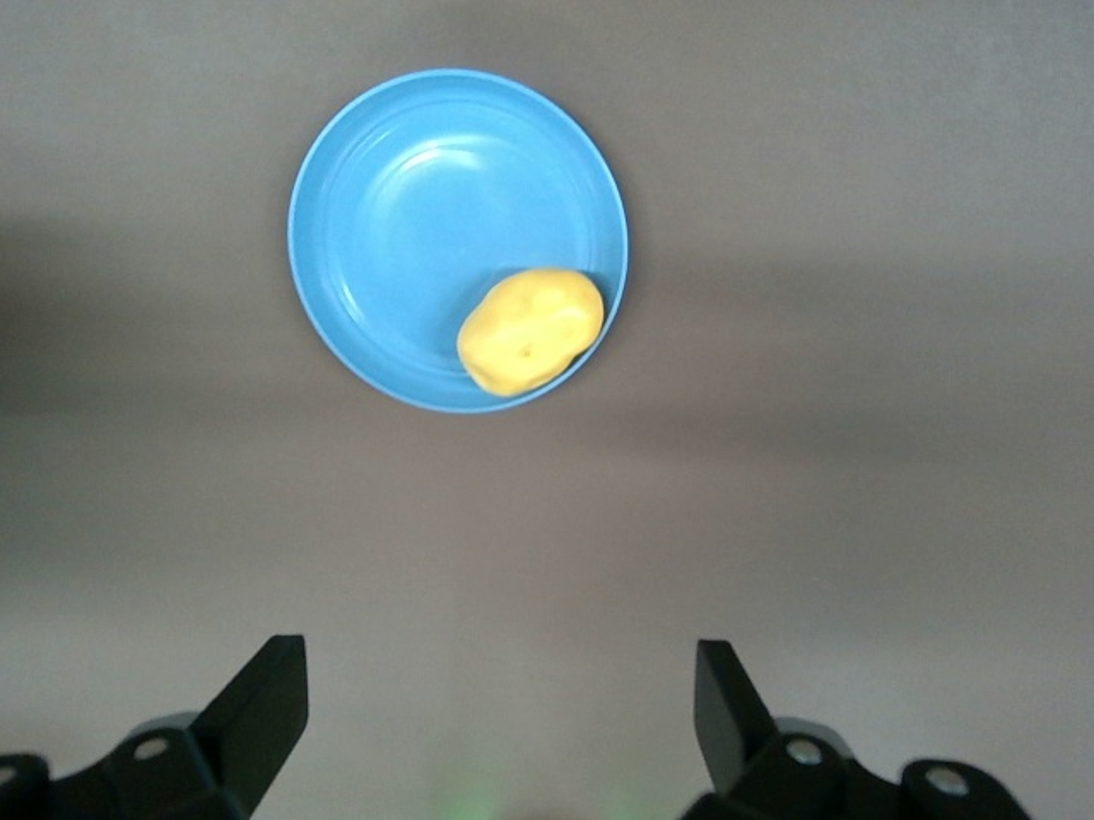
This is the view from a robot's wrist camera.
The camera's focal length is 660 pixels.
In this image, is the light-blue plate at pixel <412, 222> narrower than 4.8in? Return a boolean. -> false
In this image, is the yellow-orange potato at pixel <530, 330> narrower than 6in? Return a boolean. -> true
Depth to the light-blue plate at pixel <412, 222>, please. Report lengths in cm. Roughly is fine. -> Along the camera's viewing axis, the light-blue plate at pixel <412, 222> is 40cm out.
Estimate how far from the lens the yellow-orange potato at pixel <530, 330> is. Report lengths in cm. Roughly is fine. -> The camera sees the yellow-orange potato at pixel <530, 330> at a depth of 38cm.
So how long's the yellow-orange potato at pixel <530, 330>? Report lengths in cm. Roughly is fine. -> The object referred to as the yellow-orange potato at pixel <530, 330> is roughly 9cm long.
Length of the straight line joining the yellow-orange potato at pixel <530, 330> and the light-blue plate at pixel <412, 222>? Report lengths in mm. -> The light-blue plate at pixel <412, 222> lies at a distance from the yellow-orange potato at pixel <530, 330> of about 102mm.
